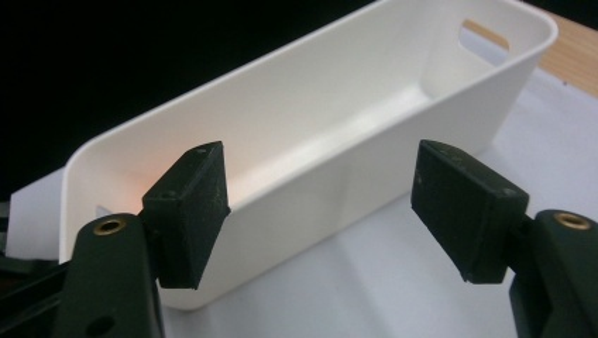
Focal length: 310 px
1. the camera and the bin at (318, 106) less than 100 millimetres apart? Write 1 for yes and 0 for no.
0
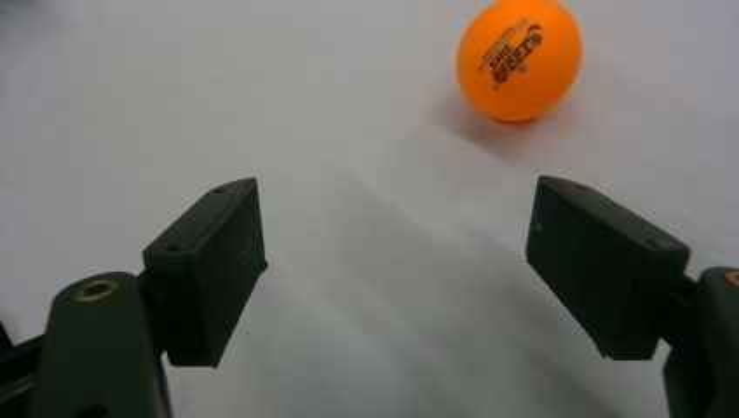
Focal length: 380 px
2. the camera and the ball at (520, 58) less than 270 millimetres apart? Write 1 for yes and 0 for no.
1
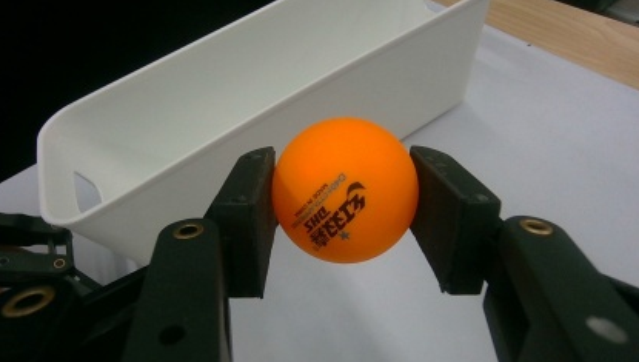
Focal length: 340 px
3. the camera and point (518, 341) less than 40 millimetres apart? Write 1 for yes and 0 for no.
0
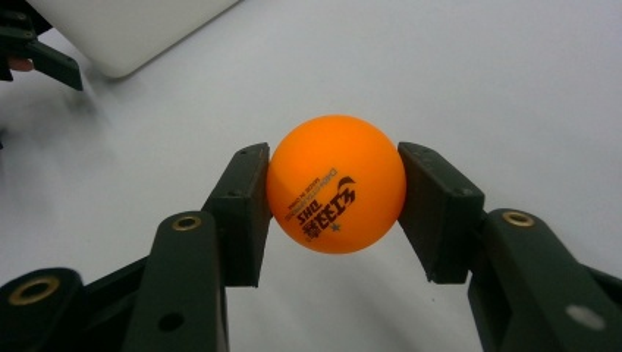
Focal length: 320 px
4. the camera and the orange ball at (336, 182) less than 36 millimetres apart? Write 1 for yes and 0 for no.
0
